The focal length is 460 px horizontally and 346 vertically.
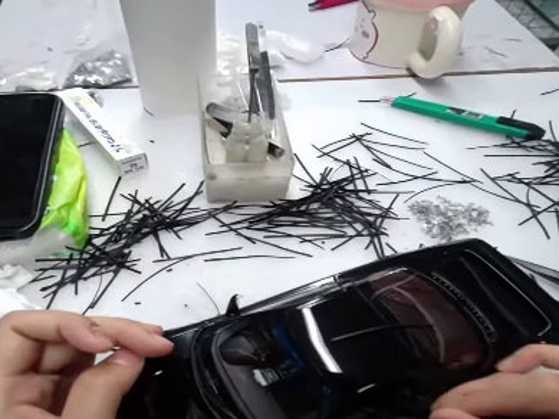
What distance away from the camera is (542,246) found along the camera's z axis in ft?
1.06

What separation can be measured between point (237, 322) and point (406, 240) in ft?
0.50

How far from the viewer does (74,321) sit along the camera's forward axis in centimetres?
15.1

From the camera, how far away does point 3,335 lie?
0.15m

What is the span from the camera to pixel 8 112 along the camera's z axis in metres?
0.34

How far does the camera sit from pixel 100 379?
0.471 ft

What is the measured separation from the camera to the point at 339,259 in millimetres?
299

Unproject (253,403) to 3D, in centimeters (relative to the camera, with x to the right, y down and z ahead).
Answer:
(-1.1, 11.4, 18.8)

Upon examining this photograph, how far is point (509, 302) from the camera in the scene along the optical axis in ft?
0.76

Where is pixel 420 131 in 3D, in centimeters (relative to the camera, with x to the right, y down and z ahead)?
(11.5, -8.3, 41.2)

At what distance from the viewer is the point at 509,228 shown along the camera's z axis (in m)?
0.33

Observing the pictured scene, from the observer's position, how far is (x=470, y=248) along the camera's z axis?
0.845 ft

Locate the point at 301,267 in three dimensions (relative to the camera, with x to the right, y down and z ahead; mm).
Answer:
(14, 50, 290)
